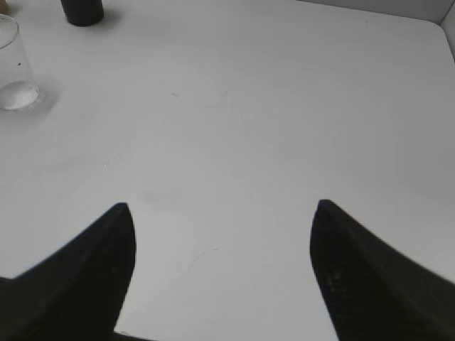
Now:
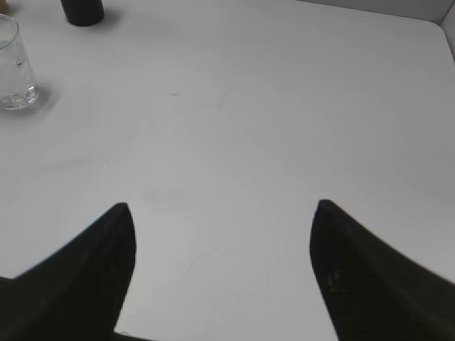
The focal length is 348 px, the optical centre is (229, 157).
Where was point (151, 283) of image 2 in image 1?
[150, 283]
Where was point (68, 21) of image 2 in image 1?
[68, 21]
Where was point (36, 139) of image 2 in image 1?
[36, 139]
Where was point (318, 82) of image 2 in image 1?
[317, 82]
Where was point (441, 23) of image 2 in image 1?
[441, 23]
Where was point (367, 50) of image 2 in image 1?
[367, 50]
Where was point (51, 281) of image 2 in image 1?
on the gripper
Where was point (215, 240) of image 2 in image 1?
[213, 240]
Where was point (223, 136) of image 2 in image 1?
[222, 136]
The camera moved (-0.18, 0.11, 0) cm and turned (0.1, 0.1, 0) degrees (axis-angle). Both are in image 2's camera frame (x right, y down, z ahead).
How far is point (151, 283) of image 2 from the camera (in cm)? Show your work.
In image 1: (150, 283)
Lens distortion: small
Without the rotation = (150, 283) rotated by (-0.1, -0.1, 0) degrees = (149, 284)
Shift in x = 149 - 151 = -2 px, too small to triangulate
Estimated depth ~ 32.2 cm
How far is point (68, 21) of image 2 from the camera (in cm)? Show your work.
In image 1: (68, 21)
Lens distortion: small
Without the rotation = (68, 21) rotated by (-0.1, -0.1, 0) degrees = (67, 22)
Shift in x = 67 - 68 = -1 px, too small to triangulate
Estimated depth ~ 54.8 cm
